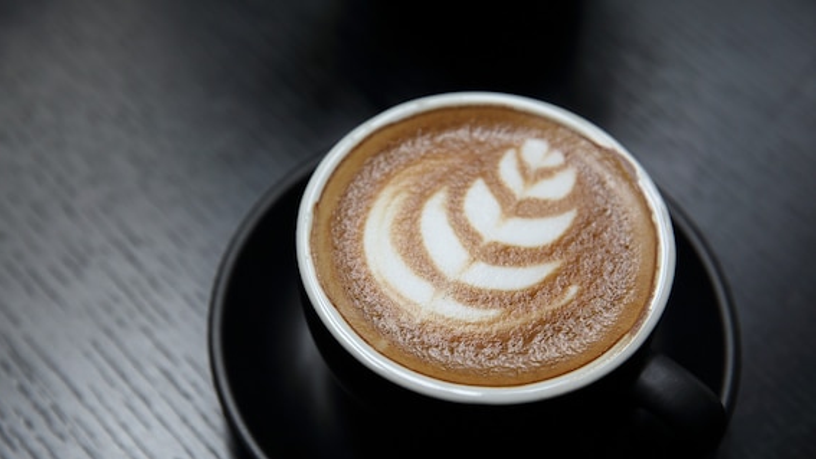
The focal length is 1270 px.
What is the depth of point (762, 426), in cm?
36.4
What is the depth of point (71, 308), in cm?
39.5
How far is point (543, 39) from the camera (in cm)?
44.3
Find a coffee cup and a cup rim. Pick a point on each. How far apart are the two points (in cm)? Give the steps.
Coffee cup: at (495, 271), depth: about 33.8 cm
Cup rim: at (474, 389), depth: about 31.4 cm
Offset across the image: about 3.1 cm
Depth offset = 33.8 - 31.4 = 2.4 cm
Straight-line distance = sqrt(offset across the image^2 + depth offset^2) = sqrt(3.1^2 + 2.4^2) = 3.9 cm
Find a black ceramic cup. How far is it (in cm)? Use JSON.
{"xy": [530, 406], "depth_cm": 31.3}
